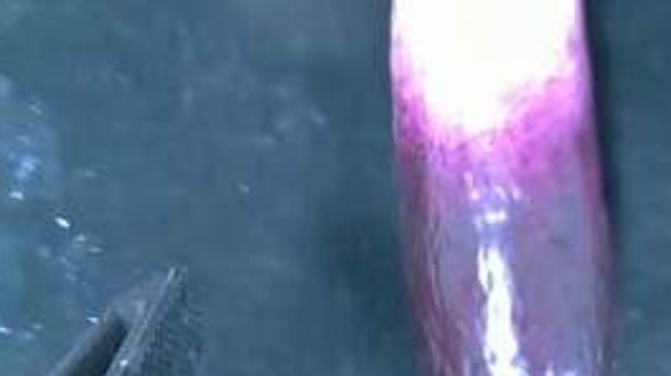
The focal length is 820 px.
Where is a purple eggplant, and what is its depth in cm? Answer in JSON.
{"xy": [504, 237], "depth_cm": 15.6}
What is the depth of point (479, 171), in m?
0.149
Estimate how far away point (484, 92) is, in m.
0.142
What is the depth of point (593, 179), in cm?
15.8
